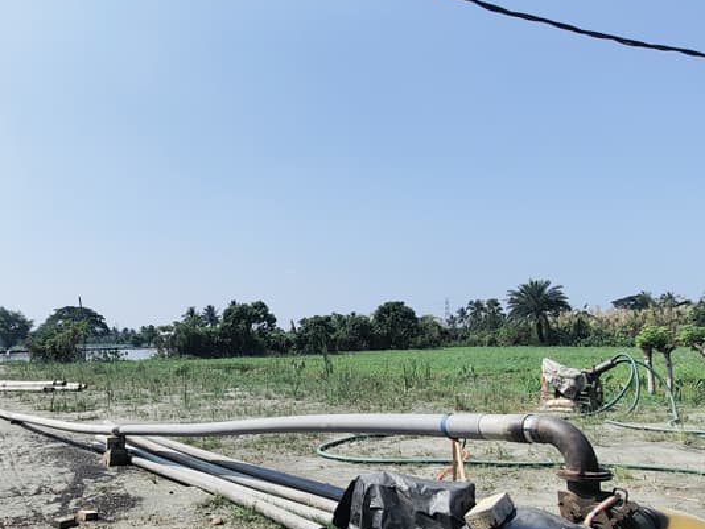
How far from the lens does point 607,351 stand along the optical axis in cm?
3799

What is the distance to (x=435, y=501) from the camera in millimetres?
2858

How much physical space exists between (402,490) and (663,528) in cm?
145

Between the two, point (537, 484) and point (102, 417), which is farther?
point (102, 417)

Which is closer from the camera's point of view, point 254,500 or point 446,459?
point 254,500

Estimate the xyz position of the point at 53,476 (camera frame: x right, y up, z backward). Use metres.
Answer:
(-3.54, -2.54, -6.67)

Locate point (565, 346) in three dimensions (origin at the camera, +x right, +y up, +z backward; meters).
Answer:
(15.58, -6.56, -50.01)

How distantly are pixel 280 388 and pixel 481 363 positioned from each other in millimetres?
13540

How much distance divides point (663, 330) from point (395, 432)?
32.7 feet

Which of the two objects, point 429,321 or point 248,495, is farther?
point 429,321

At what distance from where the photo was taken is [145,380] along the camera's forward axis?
66.5 feet

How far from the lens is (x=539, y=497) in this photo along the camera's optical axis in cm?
596

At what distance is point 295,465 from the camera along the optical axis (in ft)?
24.1

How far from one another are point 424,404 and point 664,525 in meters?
8.94

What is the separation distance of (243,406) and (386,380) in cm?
554

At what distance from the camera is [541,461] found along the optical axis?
297 inches

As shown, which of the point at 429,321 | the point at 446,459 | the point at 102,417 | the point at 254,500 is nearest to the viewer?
the point at 254,500

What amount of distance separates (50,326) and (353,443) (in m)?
57.7

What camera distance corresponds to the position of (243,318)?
52.9 metres

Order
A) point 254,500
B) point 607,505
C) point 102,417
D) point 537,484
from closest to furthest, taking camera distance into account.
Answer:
1. point 607,505
2. point 254,500
3. point 537,484
4. point 102,417

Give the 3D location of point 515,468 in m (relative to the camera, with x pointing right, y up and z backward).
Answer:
(1.76, -2.32, -7.13)

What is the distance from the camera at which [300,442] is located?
8919 millimetres

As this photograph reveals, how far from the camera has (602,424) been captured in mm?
10537
